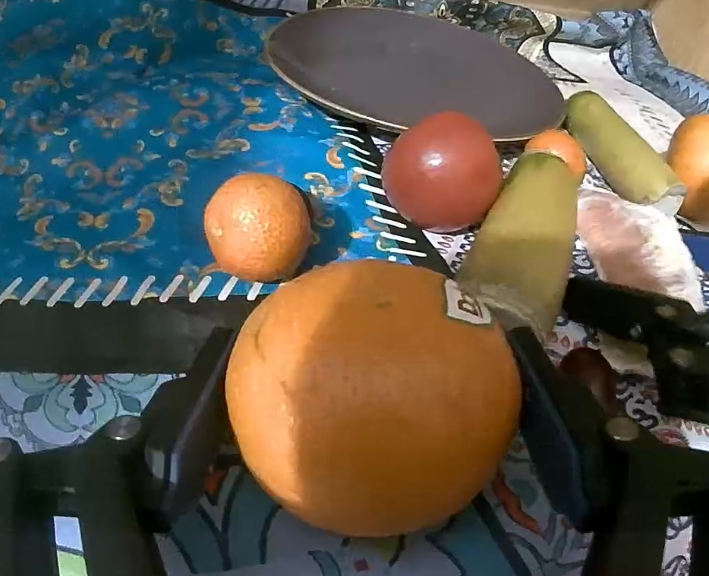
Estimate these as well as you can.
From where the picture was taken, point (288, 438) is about eight centimetres away.
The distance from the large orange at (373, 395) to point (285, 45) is twenty-five centimetres.
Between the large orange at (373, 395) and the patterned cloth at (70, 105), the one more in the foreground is the large orange.
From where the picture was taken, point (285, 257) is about fifteen centimetres away.
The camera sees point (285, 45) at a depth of twenty-six centimetres.
